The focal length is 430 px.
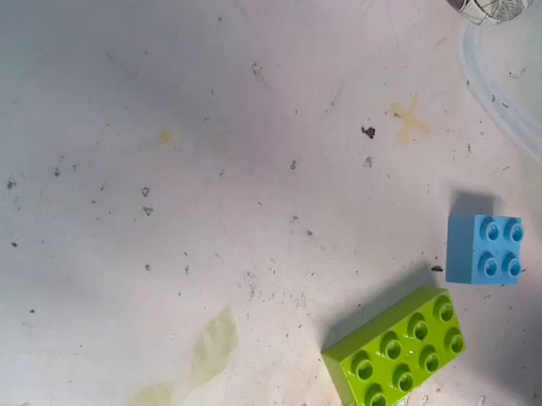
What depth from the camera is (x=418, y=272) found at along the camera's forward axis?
0.21 metres

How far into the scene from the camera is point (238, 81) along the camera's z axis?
191 millimetres

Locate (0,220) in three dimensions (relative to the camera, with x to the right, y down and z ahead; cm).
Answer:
(-8.9, 0.8, 16.1)

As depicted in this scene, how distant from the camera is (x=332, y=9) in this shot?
0.21 meters

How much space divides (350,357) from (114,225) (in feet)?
0.34

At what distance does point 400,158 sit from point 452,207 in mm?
39

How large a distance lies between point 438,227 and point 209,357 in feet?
0.42

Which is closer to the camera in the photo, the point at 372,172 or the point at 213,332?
the point at 213,332

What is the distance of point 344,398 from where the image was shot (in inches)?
7.36

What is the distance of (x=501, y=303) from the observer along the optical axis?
226mm

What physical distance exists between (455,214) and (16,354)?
0.20 meters

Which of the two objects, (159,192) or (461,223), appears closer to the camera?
(159,192)

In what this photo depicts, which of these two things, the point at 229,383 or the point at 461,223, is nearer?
the point at 229,383

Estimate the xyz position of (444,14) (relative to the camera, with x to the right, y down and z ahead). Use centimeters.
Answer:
(8.6, -8.4, 22.5)

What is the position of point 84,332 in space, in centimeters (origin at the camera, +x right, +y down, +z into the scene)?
(-6.8, 4.6, 16.5)

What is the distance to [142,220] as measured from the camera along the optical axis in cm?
17.5

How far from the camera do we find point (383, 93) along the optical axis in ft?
0.69

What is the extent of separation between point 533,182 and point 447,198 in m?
0.06

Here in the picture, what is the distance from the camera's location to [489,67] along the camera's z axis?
0.23m

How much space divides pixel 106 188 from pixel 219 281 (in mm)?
52

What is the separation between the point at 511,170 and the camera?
23.4cm
